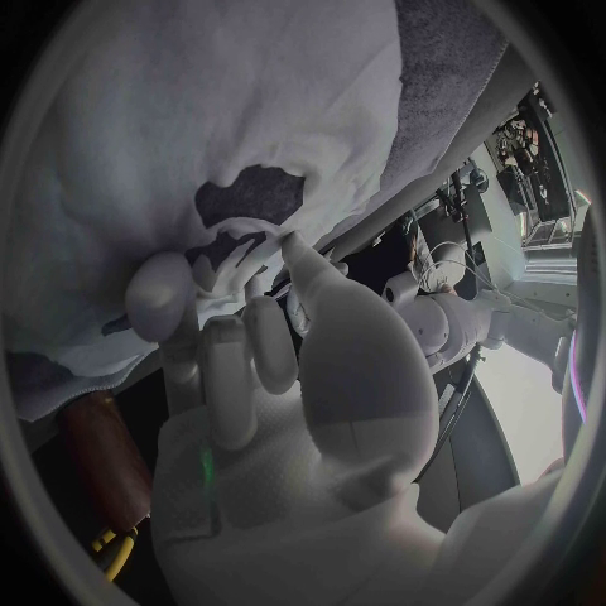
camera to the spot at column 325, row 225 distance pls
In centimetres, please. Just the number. 14.0
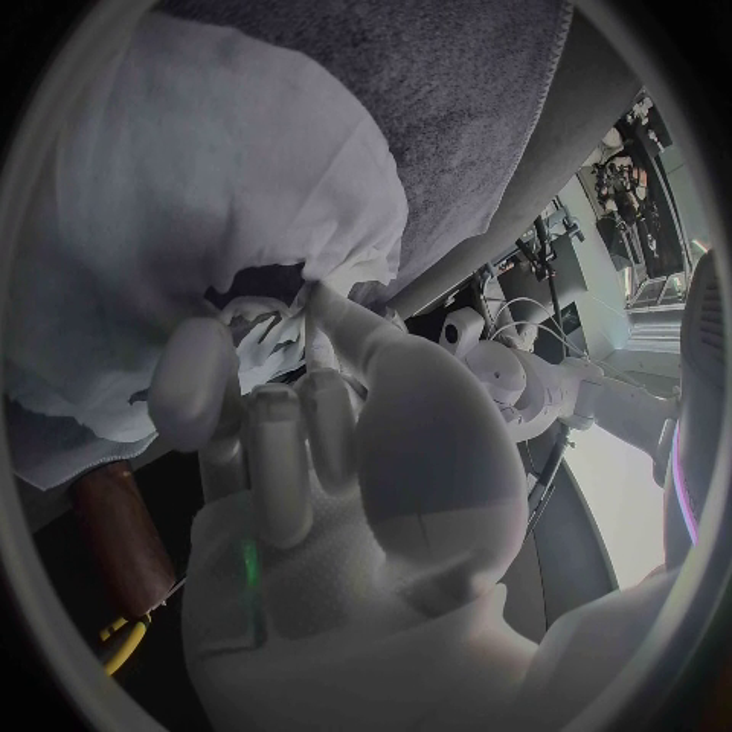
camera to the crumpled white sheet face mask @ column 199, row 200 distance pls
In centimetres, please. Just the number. 3.5
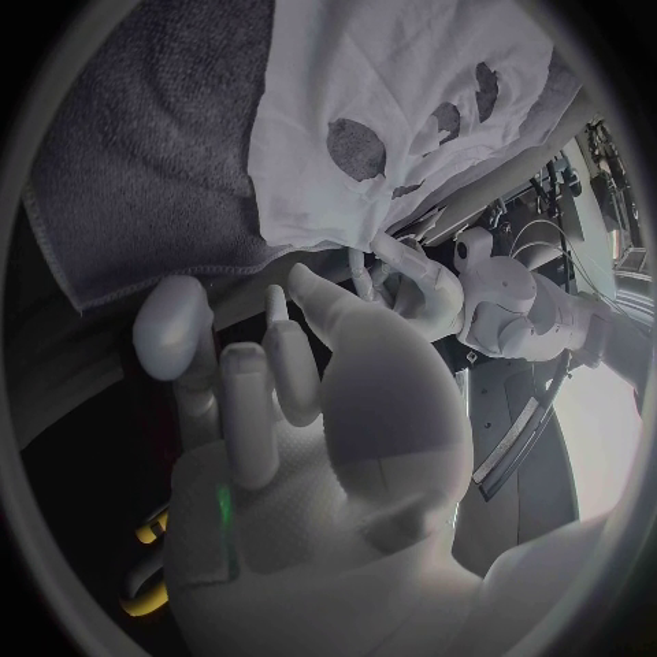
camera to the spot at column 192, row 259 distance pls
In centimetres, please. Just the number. 7.8
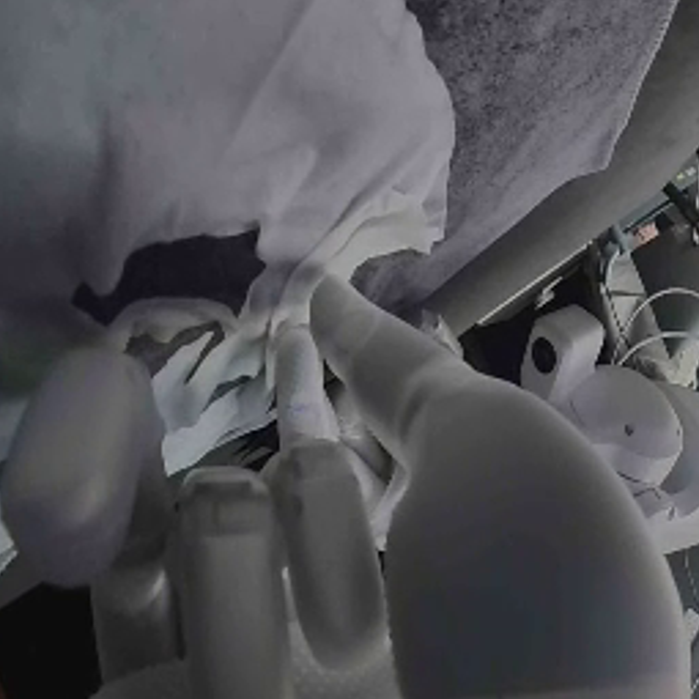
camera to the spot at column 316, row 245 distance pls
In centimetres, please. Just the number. 11.4
